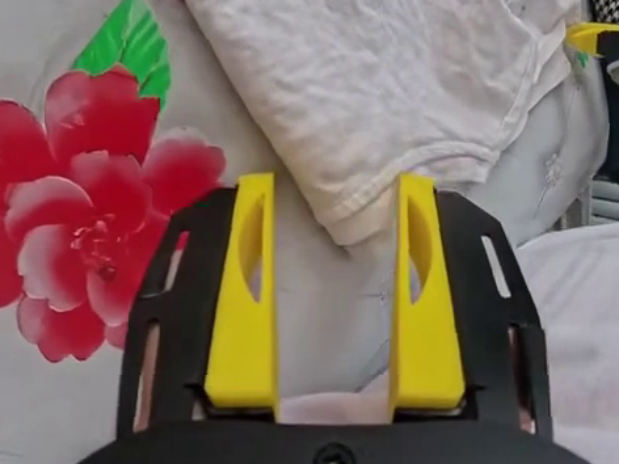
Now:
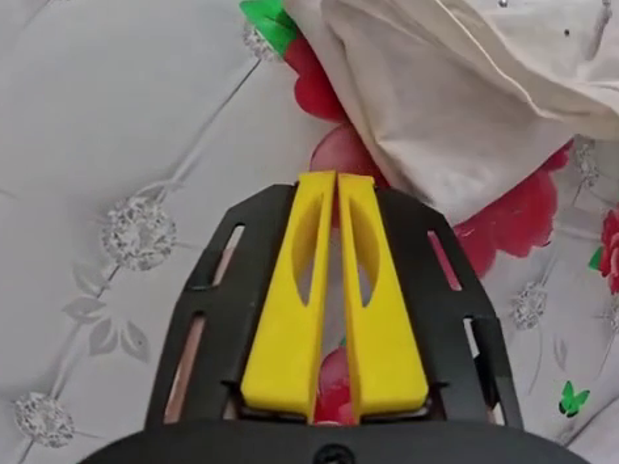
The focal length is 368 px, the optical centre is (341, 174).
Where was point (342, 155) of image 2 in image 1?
out of view
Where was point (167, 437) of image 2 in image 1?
on the gripper
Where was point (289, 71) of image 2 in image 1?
out of view
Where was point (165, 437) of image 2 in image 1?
on the gripper
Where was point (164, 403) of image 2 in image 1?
on the gripper
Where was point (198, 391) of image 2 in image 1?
on the gripper
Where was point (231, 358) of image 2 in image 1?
on the gripper
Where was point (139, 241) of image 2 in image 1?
out of view
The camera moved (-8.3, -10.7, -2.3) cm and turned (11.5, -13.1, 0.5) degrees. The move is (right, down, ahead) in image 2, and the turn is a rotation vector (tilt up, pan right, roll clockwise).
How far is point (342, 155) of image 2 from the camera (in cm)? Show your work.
Same point in image 1: out of view, so can't triangulate
Depth: about 19.4 cm
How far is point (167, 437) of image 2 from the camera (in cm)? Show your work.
Same point in image 1: it moves with the camera, so can't triangulate
Depth: about 4.7 cm
